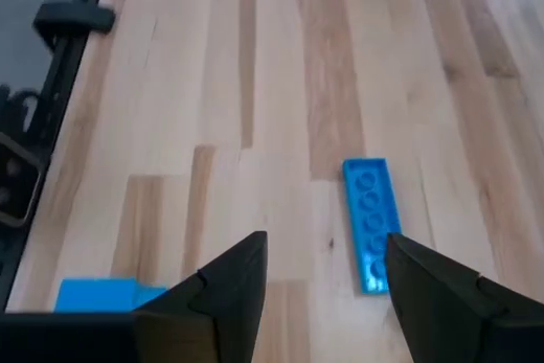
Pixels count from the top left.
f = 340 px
**Relative to my fingertips, how far to the side is the blue block located at [370, 197]?
A. left 0.044 meters
B. right 0.044 meters**
B

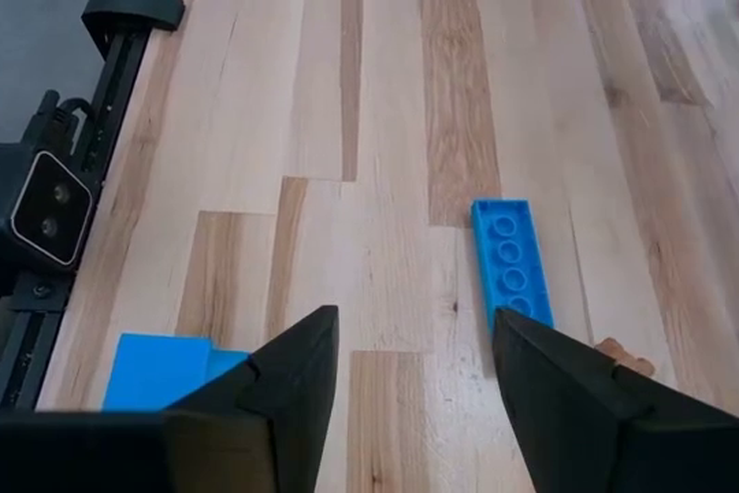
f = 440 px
**Relative to my fingertips, how far to the side is the long blue block located at [166, 364]?
A. right 0.098 meters
B. left 0.098 meters**
B

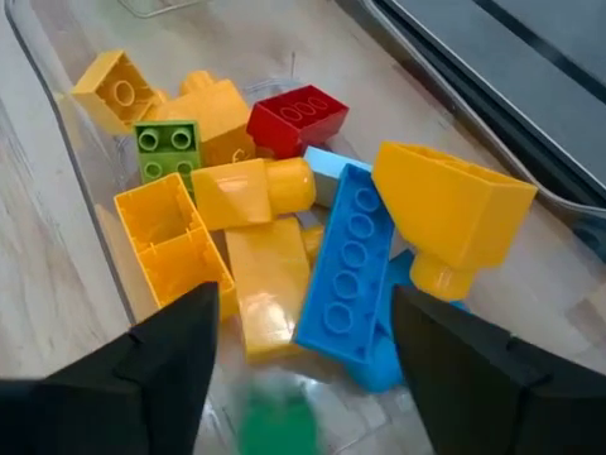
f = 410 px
**Relative to my fingertips, how far to the side is the green block located at [162, 163]?
A. right 0.066 meters
B. left 0.066 meters**
B

